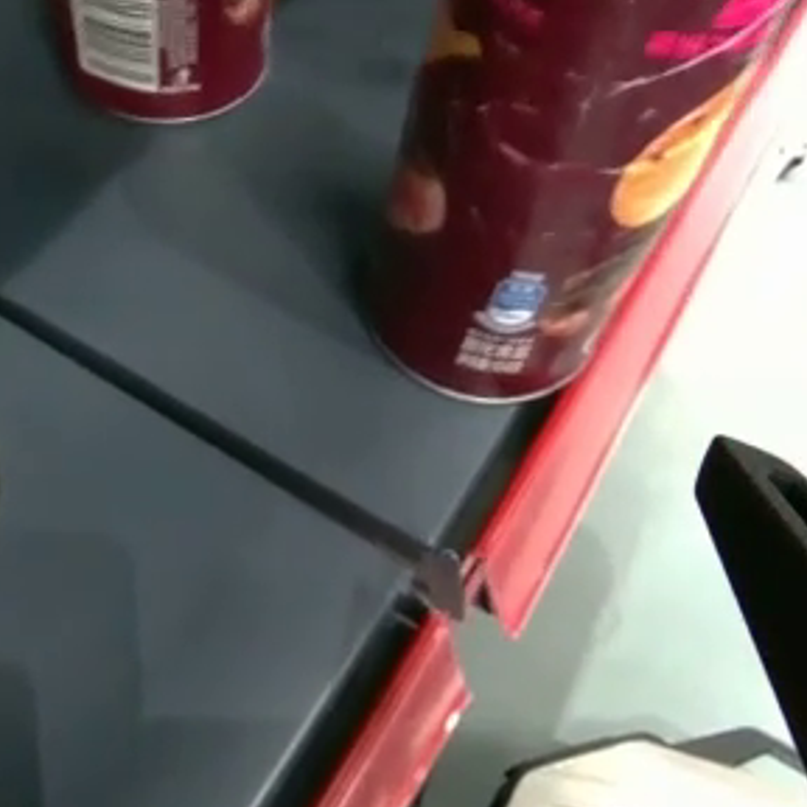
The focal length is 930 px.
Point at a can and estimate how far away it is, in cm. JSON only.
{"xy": [581, 79], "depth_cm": 16.5}
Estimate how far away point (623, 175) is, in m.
0.183
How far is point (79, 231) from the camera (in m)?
0.268
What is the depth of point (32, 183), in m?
0.275
